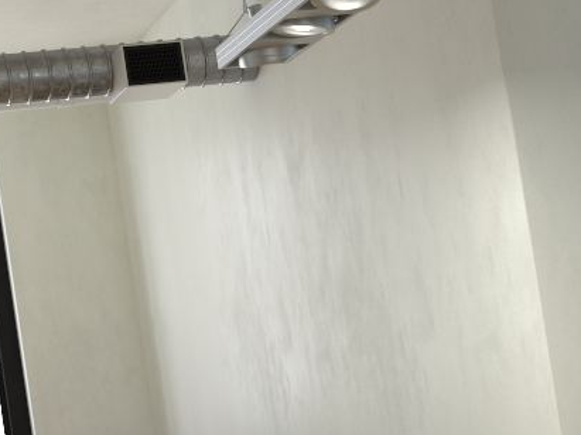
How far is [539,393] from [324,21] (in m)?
2.10

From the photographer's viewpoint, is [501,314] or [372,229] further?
[372,229]

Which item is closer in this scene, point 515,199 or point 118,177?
point 515,199

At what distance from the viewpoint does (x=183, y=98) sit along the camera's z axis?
995 cm

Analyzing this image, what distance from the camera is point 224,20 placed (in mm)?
8890

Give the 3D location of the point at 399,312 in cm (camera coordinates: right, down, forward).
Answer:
(58, 52, 687)

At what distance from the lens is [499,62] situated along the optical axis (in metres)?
5.72

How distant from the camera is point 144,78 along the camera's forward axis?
7.85m

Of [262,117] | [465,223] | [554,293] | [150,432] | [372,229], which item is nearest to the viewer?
[554,293]

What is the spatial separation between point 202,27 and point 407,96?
3.15 metres

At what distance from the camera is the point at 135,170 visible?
11.5 meters

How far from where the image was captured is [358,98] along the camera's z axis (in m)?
7.06

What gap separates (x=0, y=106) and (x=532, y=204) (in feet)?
20.6

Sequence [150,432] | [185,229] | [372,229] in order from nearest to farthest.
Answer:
[372,229] → [185,229] → [150,432]

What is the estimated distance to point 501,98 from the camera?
5.74 meters

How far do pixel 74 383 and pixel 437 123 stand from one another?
6.42 m

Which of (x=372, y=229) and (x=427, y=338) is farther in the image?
(x=372, y=229)

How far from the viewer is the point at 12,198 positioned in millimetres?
11736

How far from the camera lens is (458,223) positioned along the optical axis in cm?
619

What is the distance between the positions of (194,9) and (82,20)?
1046 mm

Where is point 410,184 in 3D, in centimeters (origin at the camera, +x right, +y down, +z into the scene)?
(60, -16, 660)

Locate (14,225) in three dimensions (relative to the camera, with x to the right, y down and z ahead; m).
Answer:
(-2.61, 0.07, 11.71)

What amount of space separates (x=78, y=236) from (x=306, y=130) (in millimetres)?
4712
